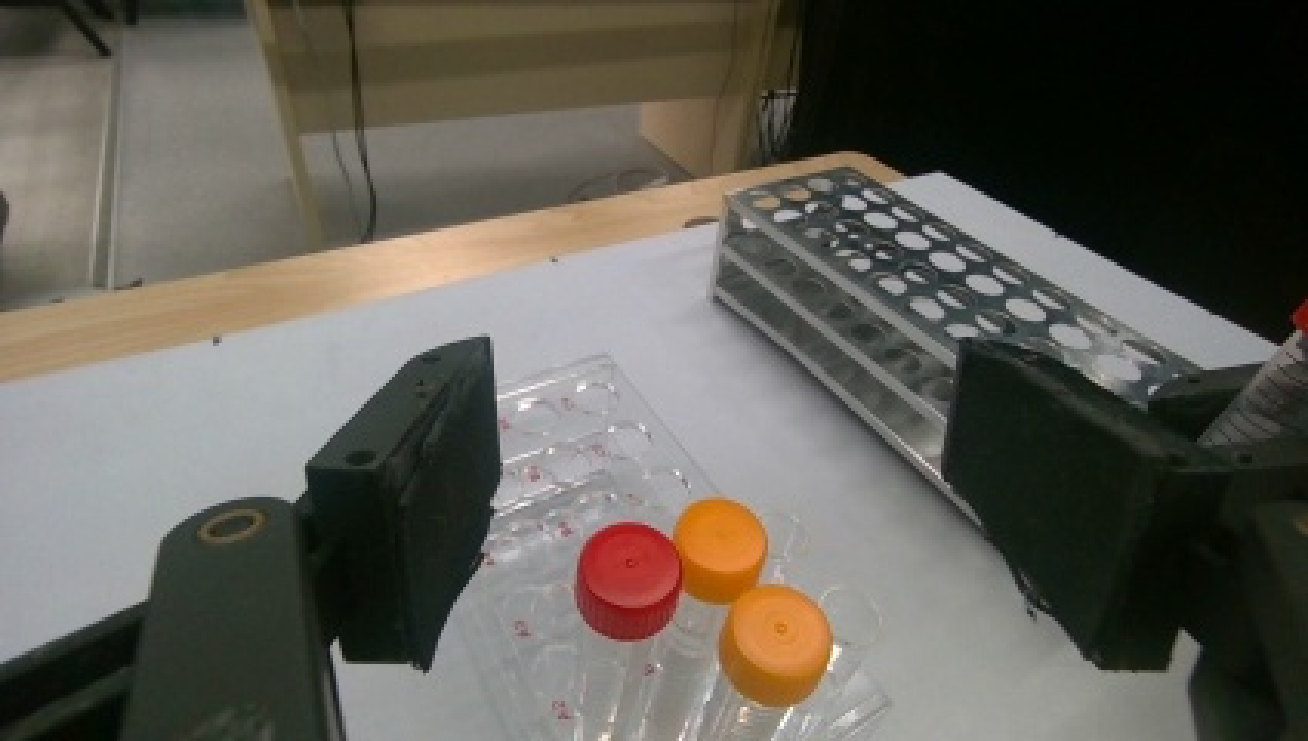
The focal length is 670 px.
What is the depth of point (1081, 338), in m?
0.30
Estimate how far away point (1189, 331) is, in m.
0.45
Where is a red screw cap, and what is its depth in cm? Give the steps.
Pixel: (627, 563)
Edges: (627, 523), (627, 640)
Apparent span = 640 − 523 = 117 px
Real span ≈ 2.2 cm
Depth = focal length × real span / apparent span = 670 × 2.2 / 117 = 12.6 cm
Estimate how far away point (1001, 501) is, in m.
0.09
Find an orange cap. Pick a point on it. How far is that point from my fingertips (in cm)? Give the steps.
Where the fingertips would meet: at (713, 382), depth ≈ 11.2 cm
Orange cap: at (775, 643), depth ≈ 12.6 cm
Ahead = object depth − fingertip depth = 12.6 − 11.2 = 1.4 cm
Right of the fingertips ≈ 1.3 cm
Down from the fingertips ≈ 5.0 cm
Distance = √(ahead² + right² + down²) = √(1.4² + 1.3² + 5.0²) = 5.4 cm
